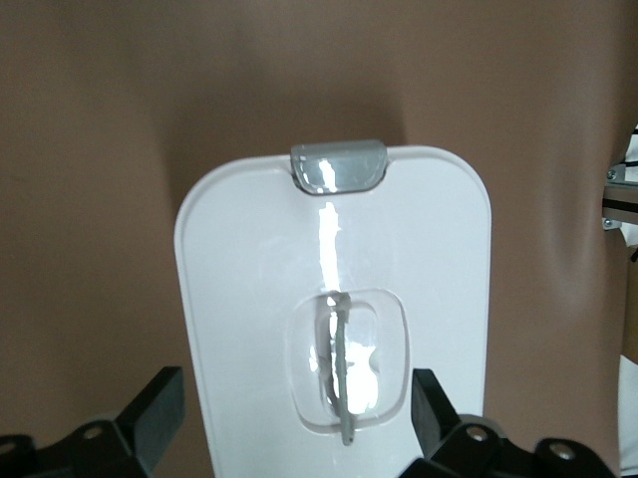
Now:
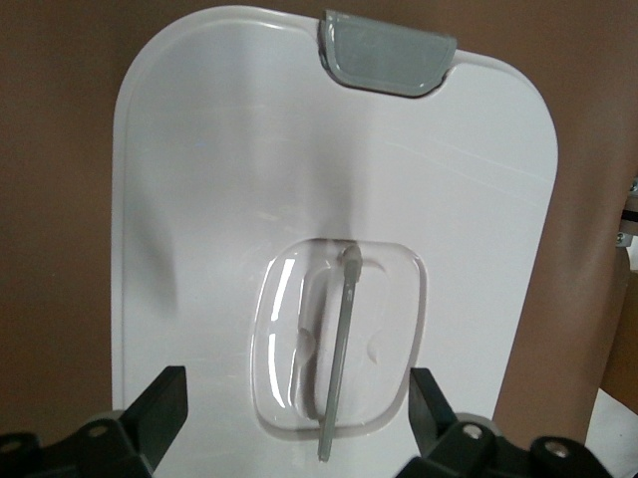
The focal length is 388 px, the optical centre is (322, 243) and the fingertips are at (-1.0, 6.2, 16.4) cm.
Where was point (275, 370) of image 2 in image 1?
[308, 386]
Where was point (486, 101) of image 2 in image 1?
[421, 179]
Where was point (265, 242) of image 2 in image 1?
[282, 305]
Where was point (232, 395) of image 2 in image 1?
[280, 406]
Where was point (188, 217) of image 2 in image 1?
[230, 297]
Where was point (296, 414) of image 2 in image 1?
[328, 414]
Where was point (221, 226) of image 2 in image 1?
[252, 300]
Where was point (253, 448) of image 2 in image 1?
[300, 441]
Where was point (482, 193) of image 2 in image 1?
[432, 240]
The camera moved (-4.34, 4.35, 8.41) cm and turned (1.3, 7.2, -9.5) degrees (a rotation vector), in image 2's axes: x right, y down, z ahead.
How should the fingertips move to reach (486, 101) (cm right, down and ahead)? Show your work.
Match in image 1: (421, 179)
Lens distortion: small
Without the rotation = (421, 179) rotated by (-1.3, -7.2, 9.5) degrees = (379, 202)
Disparity in x = 379 - 486 = -107 px
Pixels from centre = 379 - 322 = 57 px
Depth = (focal length × move right - pixels from centre × move ahead) / disparity = (388 × (-4.34) - 57 × 8.41) / (-107) = (-1683.92 - 479.37) / (-107) = -2163.29 / (-107) = 20.2 cm
Right of the camera ≈ 8.7 cm
Down from the camera ≈ -7.5 cm
From the fingertips = (right, down, depth) - fingertips = (8.7, -7.5, 20.2) - (-1.0, 6.2, 16.4) = (9.7, -13.7, 3.8) cm
Between the fingers? no
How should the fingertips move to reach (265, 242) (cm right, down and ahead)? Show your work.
Match in image 1: (282, 305)
Lens distortion: small
Without the rotation = (282, 305) rotated by (-1.3, -7.2, 9.5) degrees = (221, 304)
Disparity in y = 304 - 242 = 62 px
Pixels from centre = 304 - 243 = 61 px
Depth = (focal length × move down - pixels from centre × move ahead) / disparity = (388 × 4.35 - 61 × 8.41) / 62 = (1687.8 - 513.01) / 62 = 1174.79 / 62 = 18.9 cm
Right of the camera = (x - centre x) × depth / focal length = (265 - 322) × 18.9 / 388 = -2.8 cm
Down from the camera = (y - centre y) × depth / focal length = (242 - 243) × 18.9 / 388 = 0.0 cm
From the fingertips = (right, down, depth) - fingertips = (-2.8, 0.0, 18.9) - (-1.0, 6.2, 16.4) = (-1.8, -6.2, 2.5) cm
Between the fingers? no
